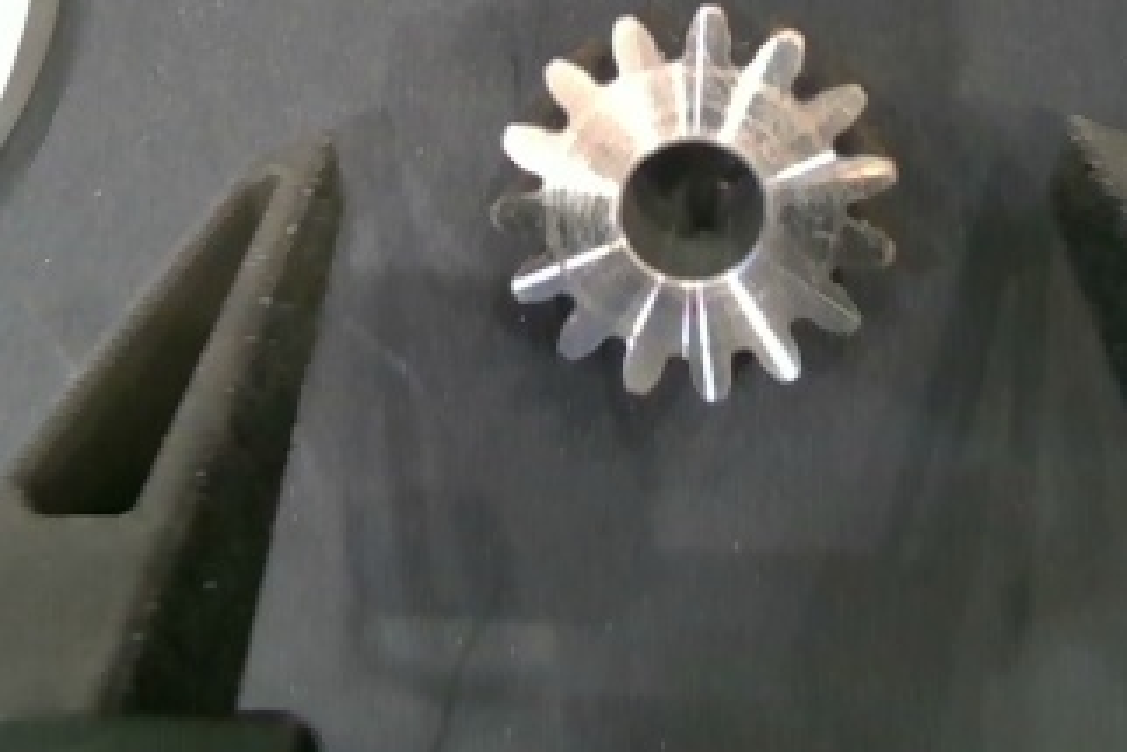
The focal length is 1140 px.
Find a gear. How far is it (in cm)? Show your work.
Position in the image: (684, 211)
Edges: (687, 360), (703, 8)
Apparent size = sqrt((703 - 687)**2 + (360 - 8)**2) = 352 px
Real size ~ 3.8 cm
Depth = focal length * real size / apparent size = 1140 * 3.8 / 352 = 12.3 cm
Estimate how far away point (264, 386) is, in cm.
9.4
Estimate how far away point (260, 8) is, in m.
0.142
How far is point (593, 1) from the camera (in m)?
0.138
